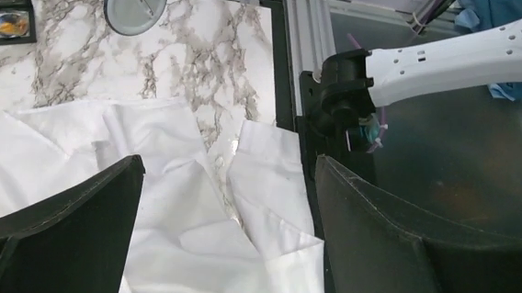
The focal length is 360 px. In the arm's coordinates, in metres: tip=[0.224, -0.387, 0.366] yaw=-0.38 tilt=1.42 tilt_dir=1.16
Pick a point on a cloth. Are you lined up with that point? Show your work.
Cloth: at (202, 276)
Where the gripper would land, going straight down: (183, 259)
Error right in the picture ≈ 0.021 m
Error up in the picture ≈ -0.011 m
Picture right, in the arm's axes = (cos(yaw), sin(yaw)) = (cos(-0.38), sin(-0.38)) = (0.929, -0.371)
Picture up, in the arm's axes = (-sin(yaw), cos(yaw)) = (0.371, 0.929)
Move = error right × picture right + error up × picture up = 0.021 × (0.929, -0.371) + (-0.011) × (0.371, 0.929) = (0.015, -0.018) m
Goal = tip + move = (0.224, -0.387) + (0.015, -0.018) = (0.239, -0.405) m
Distance to move = √(0.015² + (-0.018)²) = 0.023 m
Lined up (within 0.02 m)? 0.023 ≥ 0.02, so no
